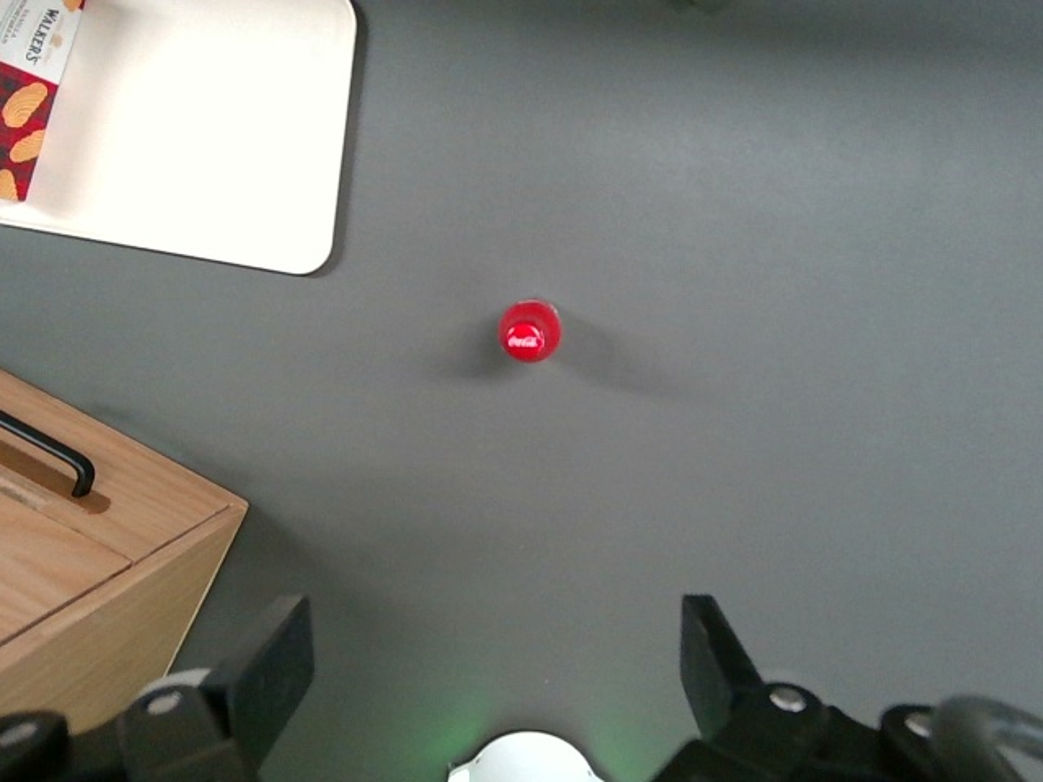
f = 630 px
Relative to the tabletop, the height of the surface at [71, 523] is 131 mm.
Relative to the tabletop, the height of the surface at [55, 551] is 165 mm.
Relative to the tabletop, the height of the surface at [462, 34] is 0 mm.
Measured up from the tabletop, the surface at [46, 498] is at 120 mm.
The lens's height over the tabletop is 629 mm.
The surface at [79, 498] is 103 mm above the tabletop.
